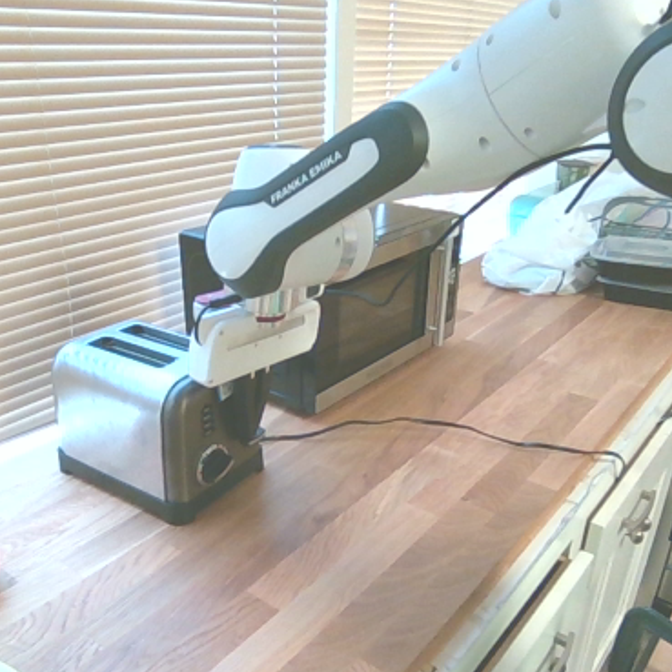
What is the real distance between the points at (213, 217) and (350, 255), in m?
0.140
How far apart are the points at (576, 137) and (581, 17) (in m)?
0.082
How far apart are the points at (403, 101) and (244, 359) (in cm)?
36.3
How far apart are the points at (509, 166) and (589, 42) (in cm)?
10.4
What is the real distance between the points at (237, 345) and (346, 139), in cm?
30.6
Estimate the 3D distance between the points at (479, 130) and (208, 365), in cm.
38.0
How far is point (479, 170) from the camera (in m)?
0.563
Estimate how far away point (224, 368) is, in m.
0.820
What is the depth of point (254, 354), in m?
0.853
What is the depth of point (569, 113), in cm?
50.6
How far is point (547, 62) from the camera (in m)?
0.490
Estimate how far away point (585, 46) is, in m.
0.474
